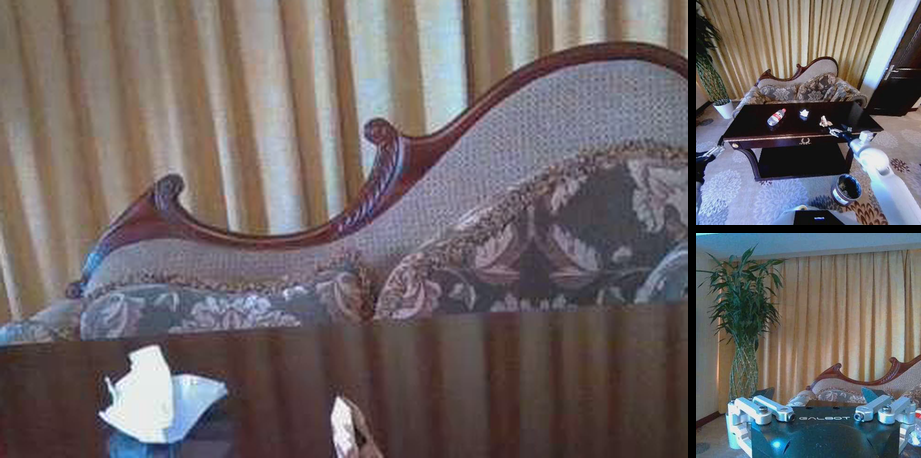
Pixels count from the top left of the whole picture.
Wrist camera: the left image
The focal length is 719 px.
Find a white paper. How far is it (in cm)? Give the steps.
Position in the image: (156, 396)
Edges: (117, 377), (197, 422)
Size in pixels = sqrt((197 - 117)^2 + (422 - 377)^2) = 92 px
Real size ≈ 6.2 cm
Depth = focal length * real size / size in pixels = 719 * 6.2 / 92 = 48.5 cm
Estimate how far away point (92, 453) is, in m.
0.46
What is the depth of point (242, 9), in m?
2.25
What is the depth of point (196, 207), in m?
2.44
